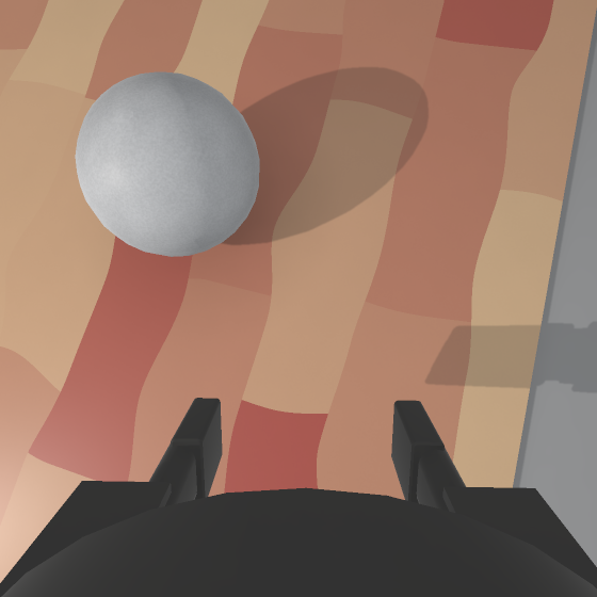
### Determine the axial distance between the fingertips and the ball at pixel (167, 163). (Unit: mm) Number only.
32

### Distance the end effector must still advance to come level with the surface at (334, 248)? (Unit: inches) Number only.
3.0

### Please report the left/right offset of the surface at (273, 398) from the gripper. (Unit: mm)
left by 13

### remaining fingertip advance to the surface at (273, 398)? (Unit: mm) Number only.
52

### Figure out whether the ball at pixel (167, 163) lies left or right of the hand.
left

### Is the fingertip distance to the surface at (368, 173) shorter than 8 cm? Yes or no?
No

